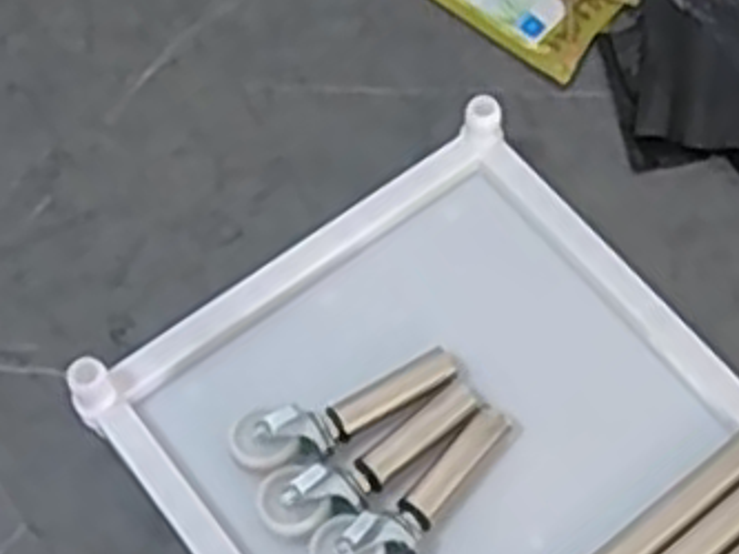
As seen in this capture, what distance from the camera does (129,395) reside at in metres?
0.70

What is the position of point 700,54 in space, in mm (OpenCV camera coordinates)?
(216, -146, 815)

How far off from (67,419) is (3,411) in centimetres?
3.7

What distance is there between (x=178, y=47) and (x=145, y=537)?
32.8 cm

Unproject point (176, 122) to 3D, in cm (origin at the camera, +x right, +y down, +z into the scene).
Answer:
(-12.5, -10.0, 83.1)

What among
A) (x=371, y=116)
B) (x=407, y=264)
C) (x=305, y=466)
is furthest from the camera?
(x=371, y=116)

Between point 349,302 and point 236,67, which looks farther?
point 236,67

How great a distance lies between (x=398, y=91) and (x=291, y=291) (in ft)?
0.59

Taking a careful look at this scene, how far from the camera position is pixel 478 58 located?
33.34 inches

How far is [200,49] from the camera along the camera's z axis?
855 mm

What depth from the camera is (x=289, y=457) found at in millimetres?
678

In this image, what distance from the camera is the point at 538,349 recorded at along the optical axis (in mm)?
721

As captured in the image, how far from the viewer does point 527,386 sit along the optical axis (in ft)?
2.34

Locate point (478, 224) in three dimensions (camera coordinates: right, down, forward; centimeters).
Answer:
(6.5, -3.1, 75.3)

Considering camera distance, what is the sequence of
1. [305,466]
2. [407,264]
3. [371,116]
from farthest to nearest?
[371,116], [407,264], [305,466]

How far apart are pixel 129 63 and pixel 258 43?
8.6cm

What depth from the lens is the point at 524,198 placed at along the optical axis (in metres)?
0.75

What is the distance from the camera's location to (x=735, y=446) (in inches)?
26.55

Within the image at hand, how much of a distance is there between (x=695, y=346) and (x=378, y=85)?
0.928 feet

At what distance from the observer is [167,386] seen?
0.71m

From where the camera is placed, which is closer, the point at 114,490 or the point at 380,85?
the point at 114,490

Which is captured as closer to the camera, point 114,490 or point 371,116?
point 114,490
